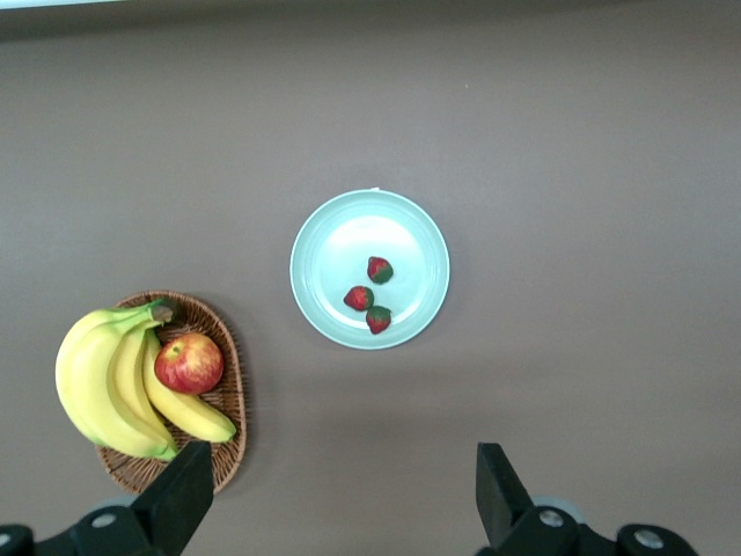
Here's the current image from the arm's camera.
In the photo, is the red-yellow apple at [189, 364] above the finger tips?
Yes

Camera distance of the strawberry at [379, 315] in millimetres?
555mm

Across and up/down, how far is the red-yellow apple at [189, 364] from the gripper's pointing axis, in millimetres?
Left by 209mm / down by 66mm

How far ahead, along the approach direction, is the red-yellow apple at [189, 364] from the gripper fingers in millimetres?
361mm

